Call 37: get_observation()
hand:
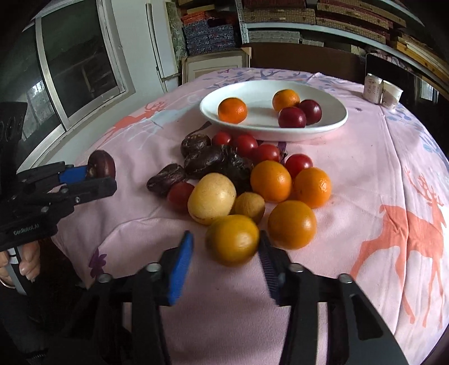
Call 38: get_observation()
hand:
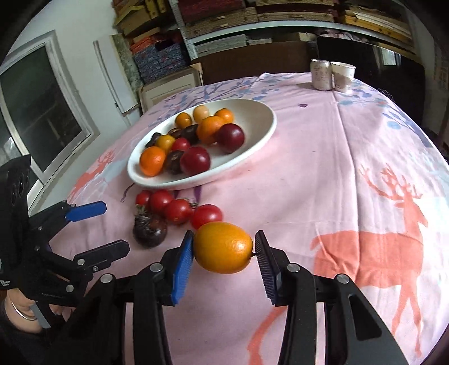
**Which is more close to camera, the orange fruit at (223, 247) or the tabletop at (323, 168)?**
The orange fruit.

